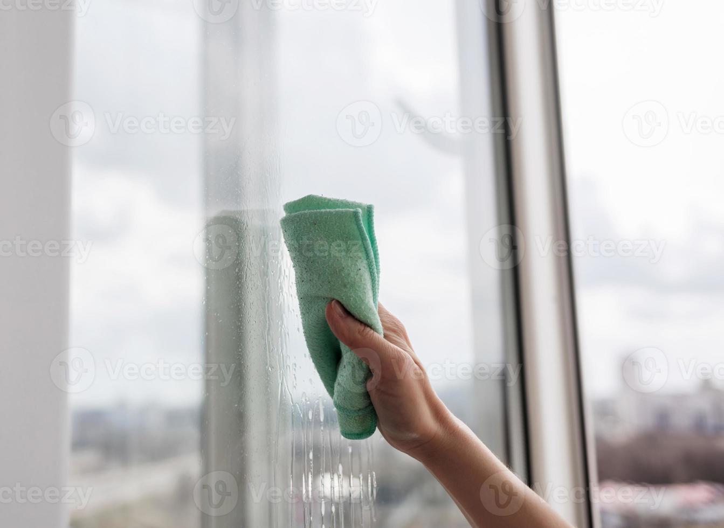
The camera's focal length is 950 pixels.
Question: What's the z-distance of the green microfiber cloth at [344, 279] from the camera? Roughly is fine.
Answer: about 1.00 m

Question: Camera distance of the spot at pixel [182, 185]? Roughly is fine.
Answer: about 1.11 m

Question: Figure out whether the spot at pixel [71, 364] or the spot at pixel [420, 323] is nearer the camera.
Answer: the spot at pixel [71, 364]

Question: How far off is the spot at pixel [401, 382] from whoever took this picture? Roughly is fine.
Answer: about 1.02 m

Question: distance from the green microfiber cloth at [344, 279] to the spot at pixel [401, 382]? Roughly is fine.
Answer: about 0.13 m

